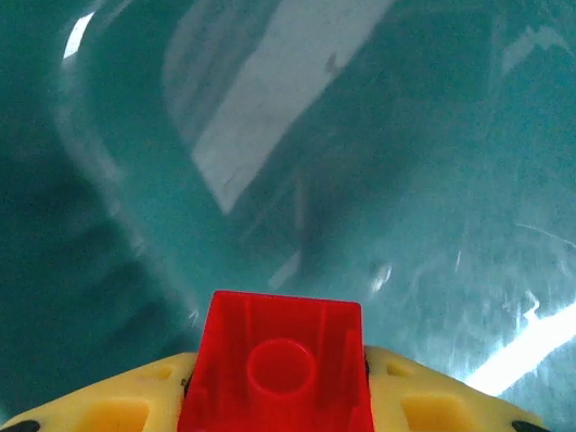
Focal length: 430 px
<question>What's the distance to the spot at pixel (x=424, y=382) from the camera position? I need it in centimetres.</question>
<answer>7.2 centimetres</answer>
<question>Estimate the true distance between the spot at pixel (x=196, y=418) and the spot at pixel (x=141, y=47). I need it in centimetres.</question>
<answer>10.1 centimetres</answer>
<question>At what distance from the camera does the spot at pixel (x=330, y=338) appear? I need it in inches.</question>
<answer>3.0 inches</answer>
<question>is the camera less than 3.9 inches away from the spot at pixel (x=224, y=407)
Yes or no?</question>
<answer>yes</answer>
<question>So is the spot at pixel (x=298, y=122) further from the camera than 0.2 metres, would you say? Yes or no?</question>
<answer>no</answer>
